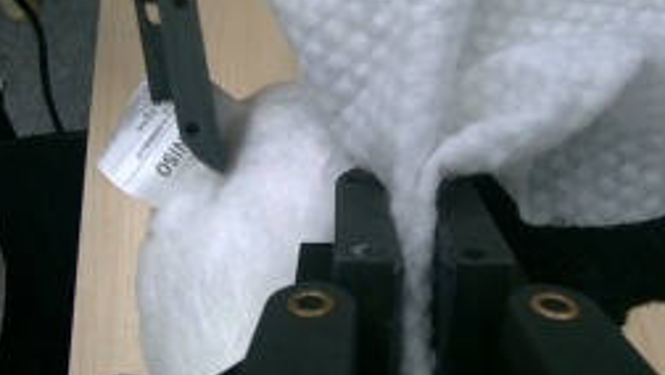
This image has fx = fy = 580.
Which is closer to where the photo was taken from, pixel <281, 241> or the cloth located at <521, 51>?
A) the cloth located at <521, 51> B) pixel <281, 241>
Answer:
A)
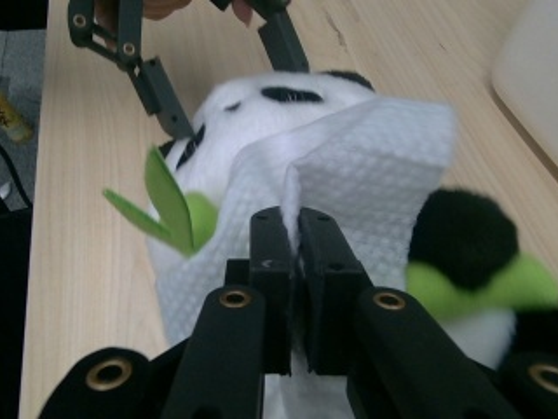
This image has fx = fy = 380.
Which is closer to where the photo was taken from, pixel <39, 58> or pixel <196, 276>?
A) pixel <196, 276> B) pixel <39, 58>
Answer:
A)
